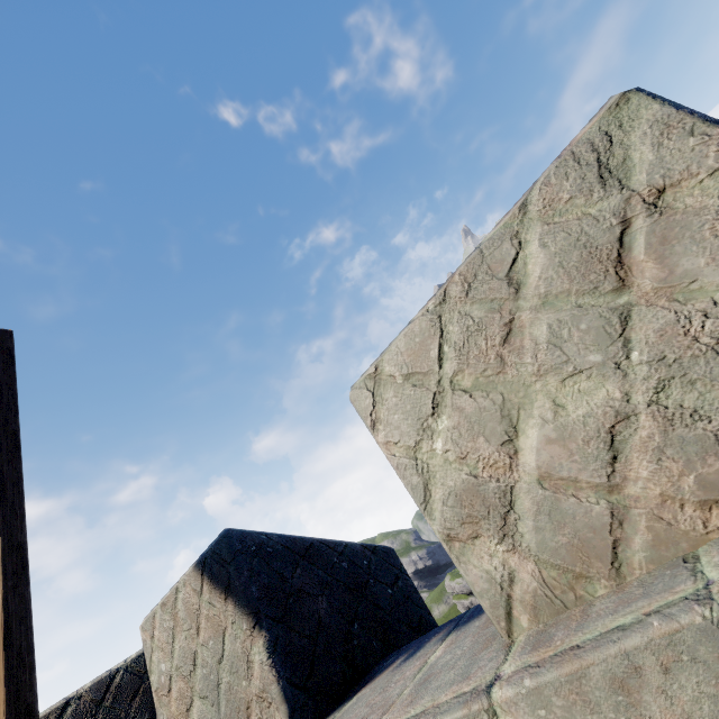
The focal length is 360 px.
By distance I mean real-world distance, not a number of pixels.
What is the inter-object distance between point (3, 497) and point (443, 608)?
85568 millimetres

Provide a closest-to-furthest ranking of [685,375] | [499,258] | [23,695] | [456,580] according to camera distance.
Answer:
[685,375], [499,258], [23,695], [456,580]

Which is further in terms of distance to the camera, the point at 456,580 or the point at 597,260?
the point at 456,580

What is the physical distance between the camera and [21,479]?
11.1 feet

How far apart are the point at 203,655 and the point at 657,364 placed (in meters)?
2.56

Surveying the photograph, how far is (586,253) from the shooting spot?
1.02m

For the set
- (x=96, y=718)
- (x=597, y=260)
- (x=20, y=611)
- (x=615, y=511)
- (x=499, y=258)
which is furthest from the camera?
(x=96, y=718)

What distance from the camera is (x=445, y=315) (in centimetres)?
127

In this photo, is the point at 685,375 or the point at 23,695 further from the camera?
the point at 23,695

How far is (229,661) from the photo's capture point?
1.87m

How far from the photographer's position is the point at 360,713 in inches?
53.1

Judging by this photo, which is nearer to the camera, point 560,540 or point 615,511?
point 615,511

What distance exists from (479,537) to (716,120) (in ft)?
4.24

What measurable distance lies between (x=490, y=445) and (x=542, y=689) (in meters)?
0.57

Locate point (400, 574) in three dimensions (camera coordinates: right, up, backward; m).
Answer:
(0.29, -1.53, -2.55)

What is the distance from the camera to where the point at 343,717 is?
1456 mm

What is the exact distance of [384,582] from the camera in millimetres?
2416

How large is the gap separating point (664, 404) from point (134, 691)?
445 cm

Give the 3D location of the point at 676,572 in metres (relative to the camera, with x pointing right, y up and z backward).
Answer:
(0.70, -0.47, -0.79)

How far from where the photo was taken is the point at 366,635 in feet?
6.79

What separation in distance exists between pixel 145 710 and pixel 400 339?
13.1ft

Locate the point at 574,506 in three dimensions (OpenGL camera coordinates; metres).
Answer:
(0.59, -0.40, -0.99)

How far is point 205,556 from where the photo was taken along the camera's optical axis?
2084 millimetres
